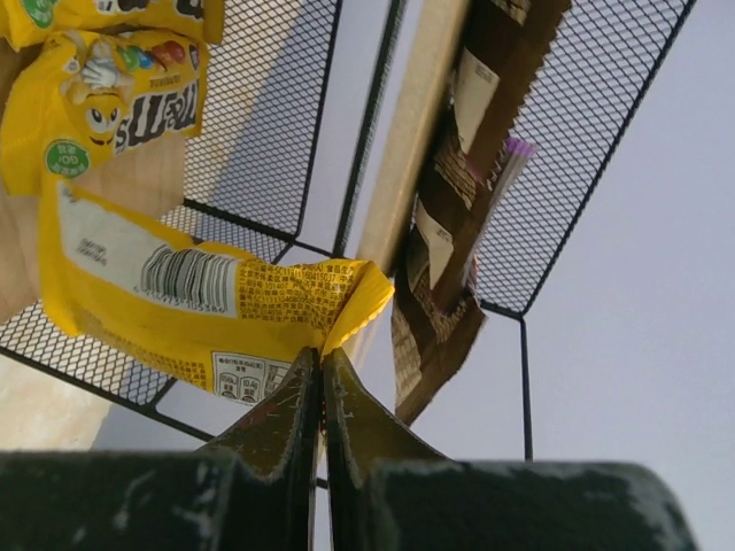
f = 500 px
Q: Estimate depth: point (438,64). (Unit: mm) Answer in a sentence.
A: That's 109 millimeters.
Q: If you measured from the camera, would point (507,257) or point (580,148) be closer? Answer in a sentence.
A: That would be point (580,148).
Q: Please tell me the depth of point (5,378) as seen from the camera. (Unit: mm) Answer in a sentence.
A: Point (5,378) sits about 242 millimeters away.
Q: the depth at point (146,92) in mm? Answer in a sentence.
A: Its depth is about 201 millimeters.
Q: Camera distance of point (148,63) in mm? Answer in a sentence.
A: It's about 199 millimeters away.
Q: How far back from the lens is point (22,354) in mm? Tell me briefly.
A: Looks like 202 millimeters.
